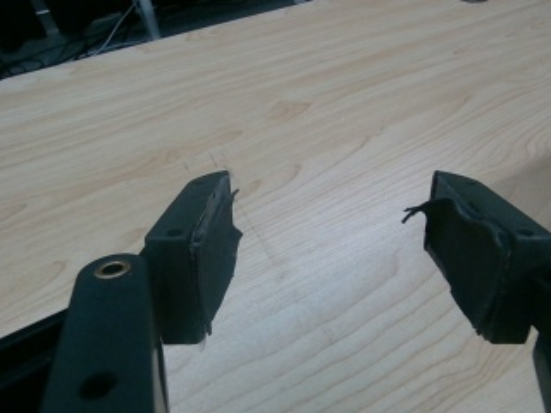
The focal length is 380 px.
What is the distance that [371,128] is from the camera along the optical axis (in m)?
0.303

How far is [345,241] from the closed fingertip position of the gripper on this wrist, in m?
0.126

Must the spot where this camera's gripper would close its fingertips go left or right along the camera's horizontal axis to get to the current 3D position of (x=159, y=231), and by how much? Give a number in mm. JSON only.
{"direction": "left", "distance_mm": 42}

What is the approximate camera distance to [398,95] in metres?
0.329

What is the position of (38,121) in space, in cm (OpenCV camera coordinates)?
(-20.1, -7.3, 33.3)

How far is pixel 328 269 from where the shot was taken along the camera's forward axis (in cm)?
22.3

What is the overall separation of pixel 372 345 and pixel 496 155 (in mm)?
182

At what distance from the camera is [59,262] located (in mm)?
240

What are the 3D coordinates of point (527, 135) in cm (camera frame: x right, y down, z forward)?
(20.5, -5.8, 28.7)

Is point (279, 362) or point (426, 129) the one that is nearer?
point (279, 362)

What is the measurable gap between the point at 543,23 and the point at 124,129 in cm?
46.0

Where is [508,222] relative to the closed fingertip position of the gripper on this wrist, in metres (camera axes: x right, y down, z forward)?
(0.031, -0.004, -0.038)

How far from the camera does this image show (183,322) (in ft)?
0.272

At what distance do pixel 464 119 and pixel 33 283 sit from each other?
0.333 meters

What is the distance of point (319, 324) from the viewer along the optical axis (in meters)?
0.203

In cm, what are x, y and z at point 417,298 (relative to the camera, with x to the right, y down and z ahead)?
(8.1, 5.2, 20.7)

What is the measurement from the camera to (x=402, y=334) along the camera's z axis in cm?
19.5

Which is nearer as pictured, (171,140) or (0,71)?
(171,140)

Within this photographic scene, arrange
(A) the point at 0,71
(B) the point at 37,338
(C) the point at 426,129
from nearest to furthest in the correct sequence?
(B) the point at 37,338 → (C) the point at 426,129 → (A) the point at 0,71

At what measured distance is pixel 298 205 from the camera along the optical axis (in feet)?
0.841

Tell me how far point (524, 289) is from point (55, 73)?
433 mm

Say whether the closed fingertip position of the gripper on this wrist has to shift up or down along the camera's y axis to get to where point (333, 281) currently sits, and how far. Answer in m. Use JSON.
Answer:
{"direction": "down", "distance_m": 0.037}

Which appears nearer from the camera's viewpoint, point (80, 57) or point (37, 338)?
point (37, 338)

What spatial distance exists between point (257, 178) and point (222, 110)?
3.44 inches

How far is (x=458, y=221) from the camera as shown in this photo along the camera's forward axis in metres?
0.086

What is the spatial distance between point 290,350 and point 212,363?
0.040m

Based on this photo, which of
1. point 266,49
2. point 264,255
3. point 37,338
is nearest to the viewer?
point 37,338
